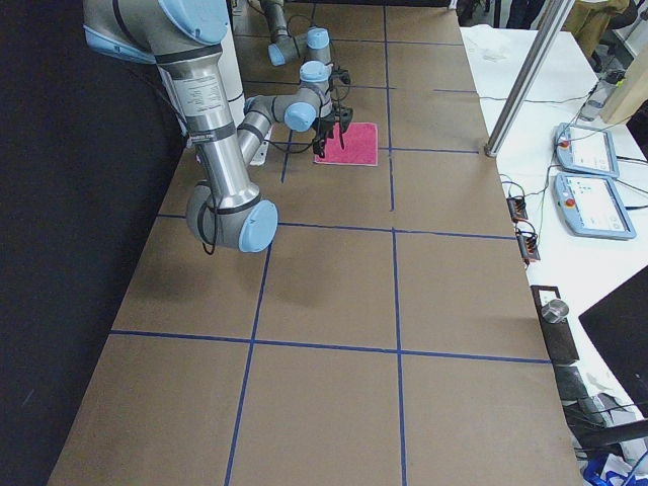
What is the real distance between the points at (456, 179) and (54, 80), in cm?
122.5
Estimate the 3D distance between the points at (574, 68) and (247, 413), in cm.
227.6
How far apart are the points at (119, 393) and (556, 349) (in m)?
1.170
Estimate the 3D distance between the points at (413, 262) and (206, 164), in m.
0.705
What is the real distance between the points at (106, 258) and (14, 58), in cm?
60.4
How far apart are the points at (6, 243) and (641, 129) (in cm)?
249.0
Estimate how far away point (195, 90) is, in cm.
65.3
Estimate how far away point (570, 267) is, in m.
1.274
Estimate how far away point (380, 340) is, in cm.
102.3
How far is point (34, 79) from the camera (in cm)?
78.9
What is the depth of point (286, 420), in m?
0.910
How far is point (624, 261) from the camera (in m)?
1.289
